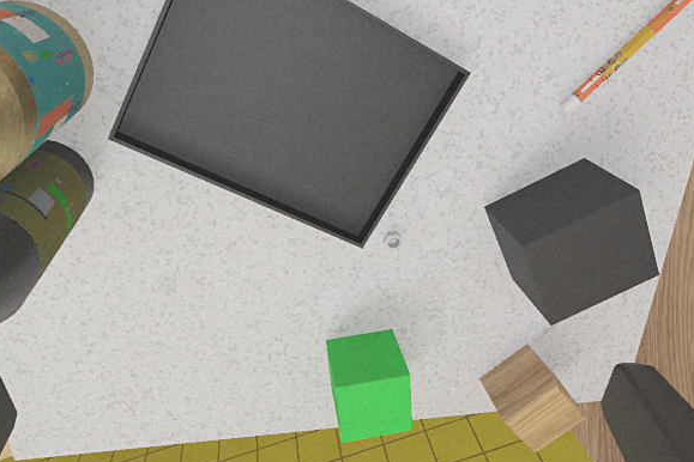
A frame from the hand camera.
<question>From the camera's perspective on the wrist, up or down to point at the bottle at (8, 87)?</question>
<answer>up</answer>
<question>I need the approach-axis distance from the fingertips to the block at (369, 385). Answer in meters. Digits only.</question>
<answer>0.140</answer>
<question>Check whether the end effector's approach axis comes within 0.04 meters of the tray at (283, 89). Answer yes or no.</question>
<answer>yes</answer>
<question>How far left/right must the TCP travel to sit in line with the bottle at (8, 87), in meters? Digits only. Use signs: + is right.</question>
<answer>-0.095</answer>
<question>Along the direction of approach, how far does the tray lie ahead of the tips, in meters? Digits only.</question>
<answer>0.195</answer>
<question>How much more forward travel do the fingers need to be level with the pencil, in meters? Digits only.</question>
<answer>0.214</answer>
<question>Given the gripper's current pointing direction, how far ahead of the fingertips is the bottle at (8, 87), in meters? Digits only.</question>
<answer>0.102</answer>
